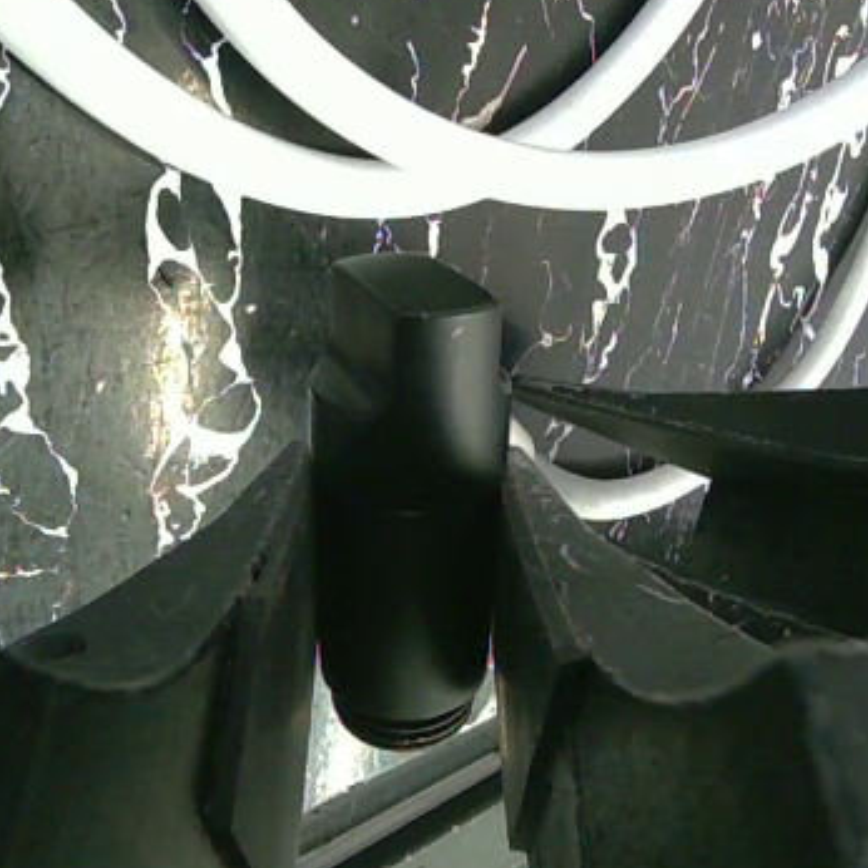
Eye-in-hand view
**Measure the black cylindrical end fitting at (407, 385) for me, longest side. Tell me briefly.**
Roughly 0.063 m at its longest.

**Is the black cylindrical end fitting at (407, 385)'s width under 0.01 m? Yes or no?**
No.

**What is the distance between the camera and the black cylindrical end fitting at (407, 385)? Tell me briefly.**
0.113 m from the camera.

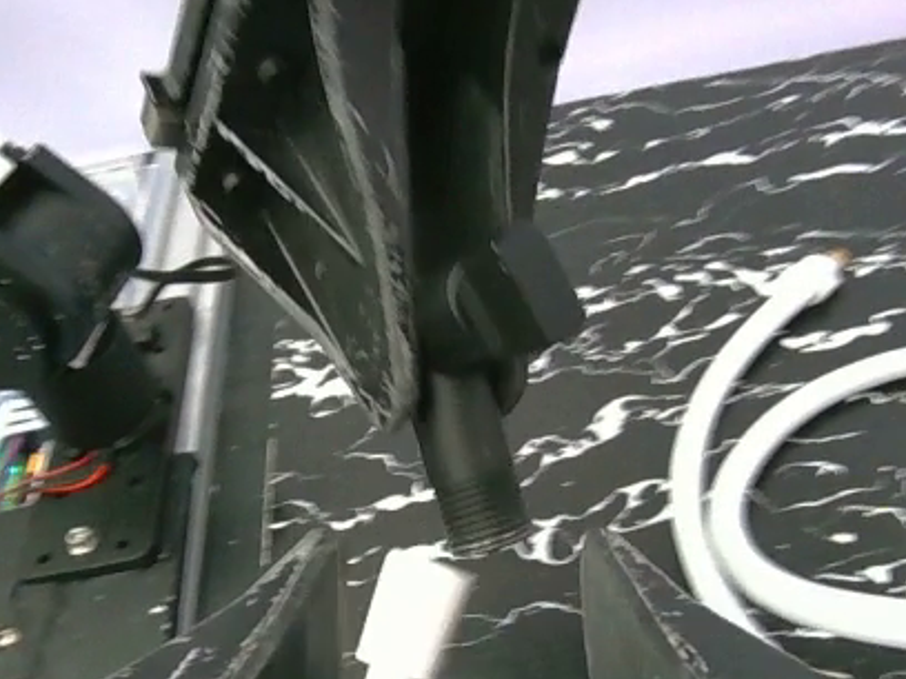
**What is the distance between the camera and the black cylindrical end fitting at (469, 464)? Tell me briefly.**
0.188 m from the camera.

